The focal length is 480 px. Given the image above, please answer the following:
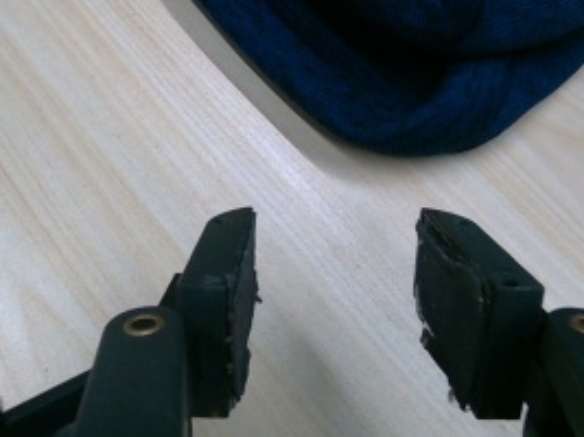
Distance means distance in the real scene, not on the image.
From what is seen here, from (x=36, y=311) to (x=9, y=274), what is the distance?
0.047ft

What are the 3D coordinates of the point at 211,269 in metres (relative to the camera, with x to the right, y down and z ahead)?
(-0.013, 0.008, 0.076)

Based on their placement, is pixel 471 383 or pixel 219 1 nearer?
pixel 471 383

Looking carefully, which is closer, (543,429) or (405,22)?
(543,429)

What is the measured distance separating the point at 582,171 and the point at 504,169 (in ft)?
0.11

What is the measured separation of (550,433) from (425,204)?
4.20 inches

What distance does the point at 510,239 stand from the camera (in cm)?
16.4

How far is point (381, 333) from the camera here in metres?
0.14

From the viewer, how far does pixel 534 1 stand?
168mm

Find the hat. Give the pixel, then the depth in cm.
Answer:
[442,53], 17.4 cm

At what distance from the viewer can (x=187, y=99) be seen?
0.17 metres

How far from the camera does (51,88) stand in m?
0.17

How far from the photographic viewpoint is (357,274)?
15.2cm

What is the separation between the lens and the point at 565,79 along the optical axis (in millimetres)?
193

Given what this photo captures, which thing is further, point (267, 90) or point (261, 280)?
point (267, 90)

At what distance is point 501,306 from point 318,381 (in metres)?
0.08

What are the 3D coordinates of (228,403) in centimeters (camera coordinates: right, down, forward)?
(-1.0, 3.0, 7.6)

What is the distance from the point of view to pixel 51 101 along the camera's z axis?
165mm
